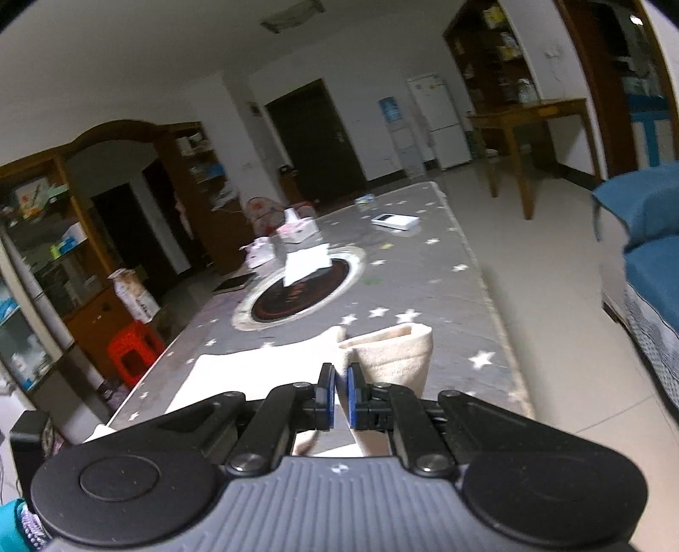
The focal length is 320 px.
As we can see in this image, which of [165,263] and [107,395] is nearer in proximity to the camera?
[107,395]

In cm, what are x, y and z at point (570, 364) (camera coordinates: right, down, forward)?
(84.0, 25.4, 89.7)

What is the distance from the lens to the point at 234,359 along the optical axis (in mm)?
491

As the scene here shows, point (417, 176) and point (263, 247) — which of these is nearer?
point (263, 247)

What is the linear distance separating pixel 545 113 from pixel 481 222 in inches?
39.46

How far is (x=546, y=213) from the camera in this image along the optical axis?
1.898m

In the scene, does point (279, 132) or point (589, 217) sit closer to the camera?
point (589, 217)

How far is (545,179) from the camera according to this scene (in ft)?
7.949

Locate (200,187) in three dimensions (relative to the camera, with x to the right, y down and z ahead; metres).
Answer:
(-1.789, -1.386, 3.667)

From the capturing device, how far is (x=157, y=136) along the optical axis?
3.132m

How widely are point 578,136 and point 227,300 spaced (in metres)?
2.688

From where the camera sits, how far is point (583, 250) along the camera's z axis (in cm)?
136.9

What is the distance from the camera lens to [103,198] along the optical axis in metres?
3.662

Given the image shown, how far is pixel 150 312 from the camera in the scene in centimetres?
217.6

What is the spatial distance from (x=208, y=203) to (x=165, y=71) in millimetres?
1926

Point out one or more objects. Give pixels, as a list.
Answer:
- sleeve cuff (393, 353)

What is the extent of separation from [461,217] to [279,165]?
3173 millimetres

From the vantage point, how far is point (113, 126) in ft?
7.702
